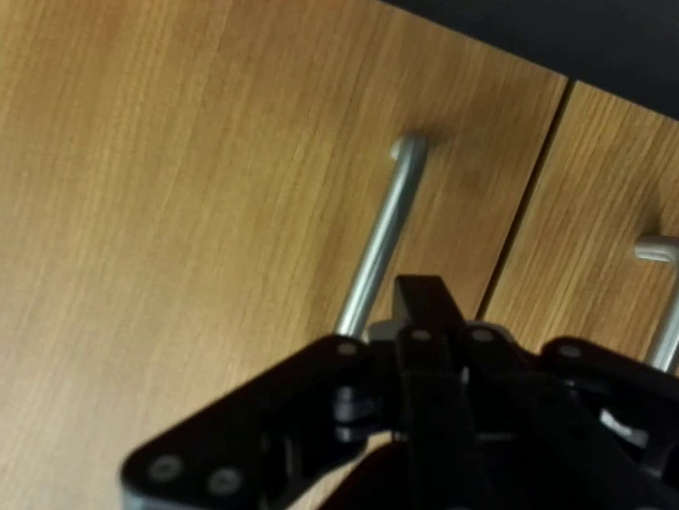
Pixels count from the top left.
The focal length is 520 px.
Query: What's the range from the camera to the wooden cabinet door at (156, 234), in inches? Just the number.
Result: 7.8
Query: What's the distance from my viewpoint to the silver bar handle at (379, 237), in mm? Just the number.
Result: 172
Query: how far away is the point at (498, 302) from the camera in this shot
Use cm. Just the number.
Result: 20.7
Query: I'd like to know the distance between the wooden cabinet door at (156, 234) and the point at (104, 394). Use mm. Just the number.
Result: 66
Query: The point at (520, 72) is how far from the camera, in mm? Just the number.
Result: 205
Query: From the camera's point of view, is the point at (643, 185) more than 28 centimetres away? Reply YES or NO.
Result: NO
